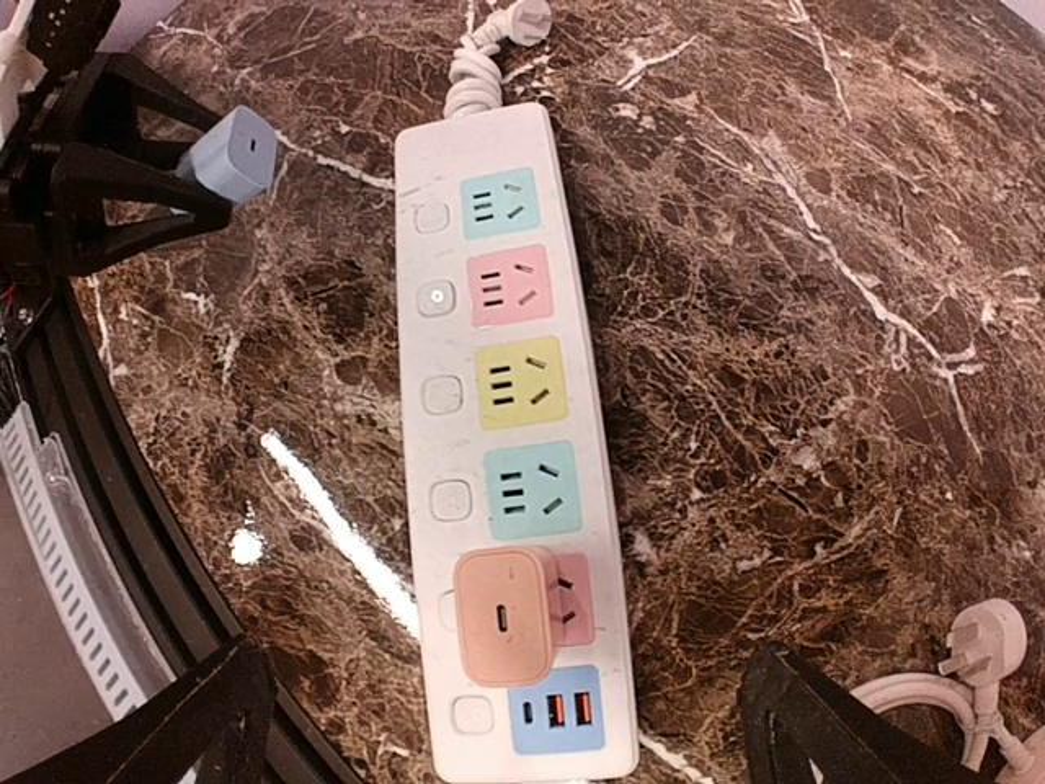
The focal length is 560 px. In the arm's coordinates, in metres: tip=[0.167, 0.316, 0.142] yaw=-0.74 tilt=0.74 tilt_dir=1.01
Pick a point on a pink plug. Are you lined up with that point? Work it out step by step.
Pink plug: at (503, 614)
Going straight down, the gripper lands at: (543, 631)
Gap right in the picture ≈ -0.011 m
Gap up in the picture ≈ 0.005 m
Picture right, in the arm's axes = (cos(yaw), sin(yaw)) = (cos(-0.74), sin(-0.74)) = (0.738, -0.674)
Picture up, in the arm's axes = (-sin(yaw), cos(yaw)) = (0.674, 0.738)
Move = gap right × picture right + gap up × picture up = -0.011 × (0.738, -0.674) + 0.005 × (0.674, 0.738) = (-0.005, 0.011) m
New position = tip + move = (0.167, 0.316) + (-0.005, 0.011) = (0.162, 0.327) m
Length of the move = √((-0.005)² + 0.011²) = 0.012 m
Lined up (within 0.02 m)? 0.012 < 0.02, so yes
